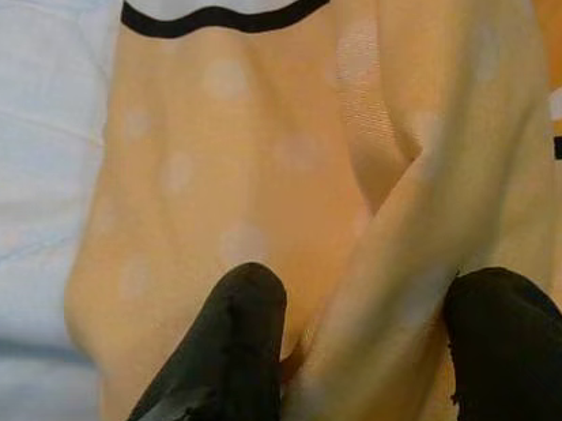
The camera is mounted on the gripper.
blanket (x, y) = (393, 199)
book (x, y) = Book not visible.
